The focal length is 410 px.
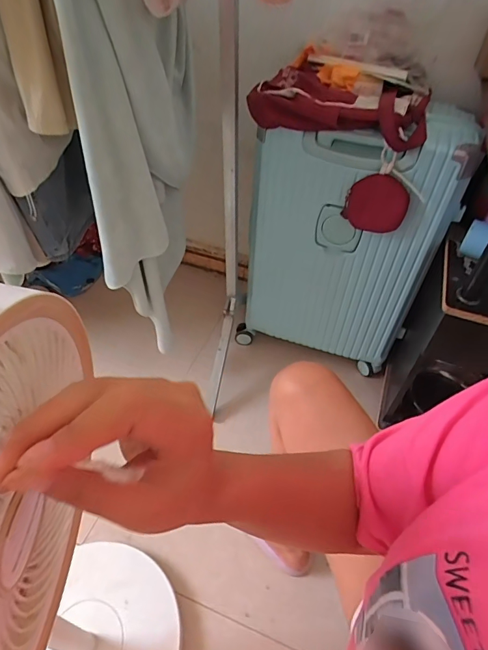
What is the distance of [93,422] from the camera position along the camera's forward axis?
158 millimetres

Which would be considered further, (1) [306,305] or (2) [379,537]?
(1) [306,305]

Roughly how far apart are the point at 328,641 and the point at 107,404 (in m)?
0.851

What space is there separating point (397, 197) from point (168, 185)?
1.499 feet

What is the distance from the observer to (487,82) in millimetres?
771

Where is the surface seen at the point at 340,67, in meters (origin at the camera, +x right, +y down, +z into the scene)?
(0.186, -0.497, 0.782)

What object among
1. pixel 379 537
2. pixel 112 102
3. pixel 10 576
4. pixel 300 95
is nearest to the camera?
pixel 10 576

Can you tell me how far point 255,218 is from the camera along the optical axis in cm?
94.2

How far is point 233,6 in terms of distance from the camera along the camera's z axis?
1.922ft

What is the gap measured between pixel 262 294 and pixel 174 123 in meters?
0.476

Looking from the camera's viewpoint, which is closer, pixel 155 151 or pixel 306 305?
pixel 155 151

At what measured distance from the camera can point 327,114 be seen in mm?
728

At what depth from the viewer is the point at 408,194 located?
0.765m

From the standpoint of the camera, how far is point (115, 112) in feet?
2.061

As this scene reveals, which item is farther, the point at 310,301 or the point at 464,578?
the point at 310,301

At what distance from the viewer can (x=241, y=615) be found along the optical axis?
2.561 feet

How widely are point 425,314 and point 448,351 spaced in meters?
0.234

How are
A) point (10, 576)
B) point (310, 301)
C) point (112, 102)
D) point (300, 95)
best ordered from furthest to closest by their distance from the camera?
point (310, 301) → point (300, 95) → point (112, 102) → point (10, 576)

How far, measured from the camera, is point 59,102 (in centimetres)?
63.2

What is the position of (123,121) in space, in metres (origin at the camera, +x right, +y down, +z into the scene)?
(-0.192, -0.324, 0.646)

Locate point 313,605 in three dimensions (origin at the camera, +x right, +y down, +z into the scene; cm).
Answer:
(13.7, 55.1, 79.4)

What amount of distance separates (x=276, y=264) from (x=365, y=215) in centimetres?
25.4

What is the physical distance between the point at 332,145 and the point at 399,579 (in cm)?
73.9
